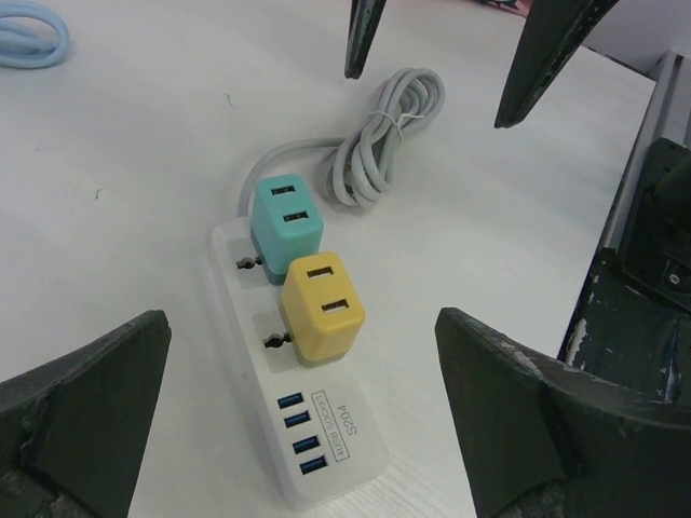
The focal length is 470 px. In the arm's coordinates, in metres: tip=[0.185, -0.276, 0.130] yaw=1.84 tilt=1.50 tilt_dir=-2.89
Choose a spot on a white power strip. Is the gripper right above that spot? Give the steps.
White power strip: pixel (309, 399)
Where the gripper would land: (278, 408)
Error right in the image ≈ 0.015 m
Error up in the image ≈ 0.004 m
Image right, in the arm's axes = (cos(yaw), sin(yaw)) = (cos(1.84), sin(1.84)) = (-0.266, 0.964)
Image up, in the arm's axes = (-sin(yaw), cos(yaw)) = (-0.964, -0.266)
Move = error right * image right + error up * image up = 0.015 * (-0.266, 0.964) + 0.004 * (-0.964, -0.266) = (-0.008, 0.013) m
New position = tip + move = (0.185, -0.276) + (-0.008, 0.013) = (0.177, -0.263) m
Length of the move = sqrt((-0.008)^2 + 0.013^2) = 0.015 m
Lined up (within 0.02 m)? 0.015 < 0.02, so yes
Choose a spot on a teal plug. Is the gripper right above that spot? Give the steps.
Teal plug: pixel (286, 223)
Where the gripper would land: (278, 408)
Error right in the image ≈ -0.002 m
Error up in the image ≈ 0.073 m
Image right, in the arm's axes = (cos(yaw), sin(yaw)) = (cos(1.84), sin(1.84)) = (-0.266, 0.964)
Image up, in the arm's axes = (-sin(yaw), cos(yaw)) = (-0.964, -0.266)
Move = error right * image right + error up * image up = -0.002 * (-0.266, 0.964) + 0.073 * (-0.964, -0.266) = (-0.070, -0.021) m
New position = tip + move = (0.185, -0.276) + (-0.070, -0.021) = (0.115, -0.297) m
Length of the move = sqrt((-0.070)^2 + (-0.021)^2) = 0.073 m
Lined up (within 0.02 m)? 0.073 >= 0.02, so no
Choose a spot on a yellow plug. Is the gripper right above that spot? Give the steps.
Yellow plug: pixel (322, 304)
Where the gripper would land: (278, 408)
Error right in the image ≈ 0.015 m
Error up in the image ≈ 0.032 m
Image right, in the arm's axes = (cos(yaw), sin(yaw)) = (cos(1.84), sin(1.84)) = (-0.266, 0.964)
Image up, in the arm's axes = (-sin(yaw), cos(yaw)) = (-0.964, -0.266)
Move = error right * image right + error up * image up = 0.015 * (-0.266, 0.964) + 0.032 * (-0.964, -0.266) = (-0.035, 0.006) m
New position = tip + move = (0.185, -0.276) + (-0.035, 0.006) = (0.150, -0.270) m
Length of the move = sqrt((-0.035)^2 + 0.006^2) = 0.036 m
Lined up (within 0.02 m)? 0.036 >= 0.02, so no
